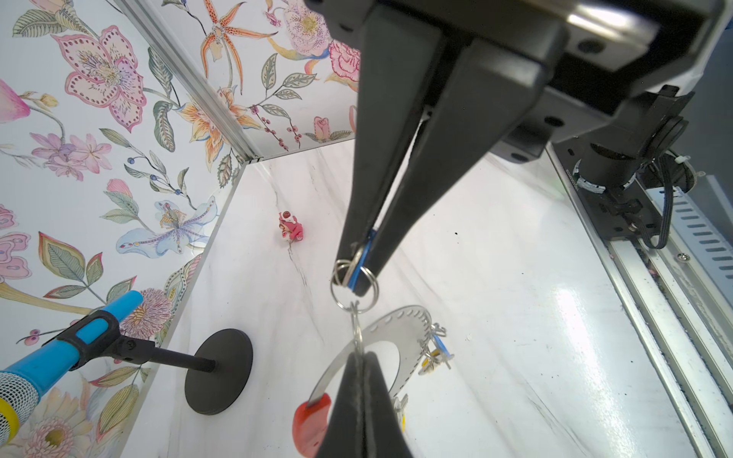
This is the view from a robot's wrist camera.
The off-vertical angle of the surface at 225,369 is 82°.
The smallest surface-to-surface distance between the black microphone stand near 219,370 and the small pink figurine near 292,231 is 16.8 centimetres.
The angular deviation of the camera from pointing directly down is 38°.
